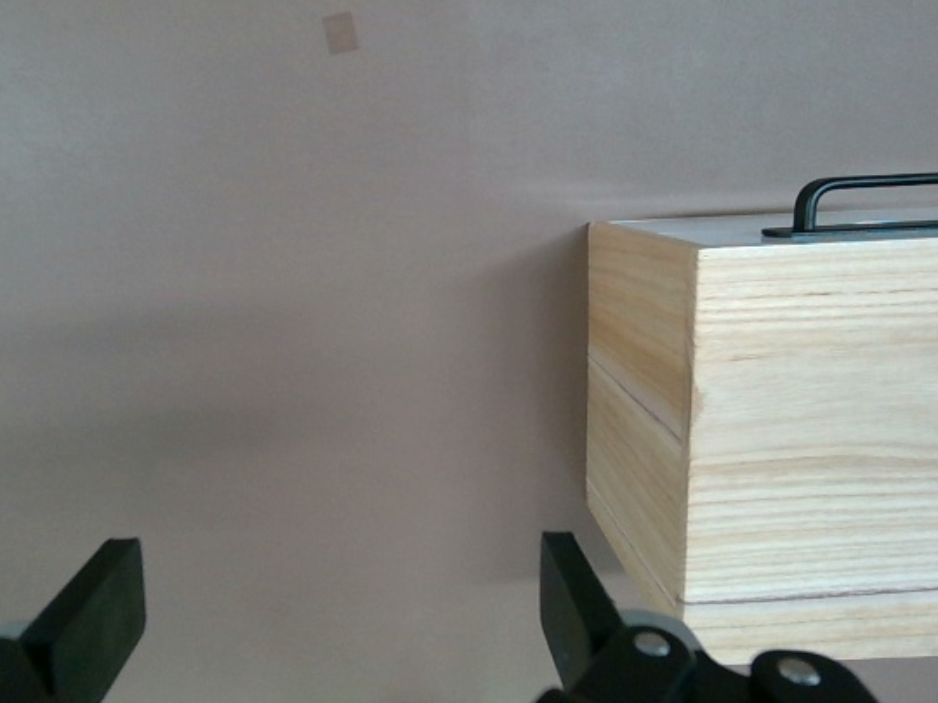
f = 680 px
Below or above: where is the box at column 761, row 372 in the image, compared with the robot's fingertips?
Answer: The box at column 761, row 372 appears above the robot's fingertips in the image.
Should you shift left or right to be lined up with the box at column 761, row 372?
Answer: My answer: right.
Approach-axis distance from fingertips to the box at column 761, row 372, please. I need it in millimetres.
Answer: 208 mm or so.
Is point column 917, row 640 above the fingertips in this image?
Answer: No.
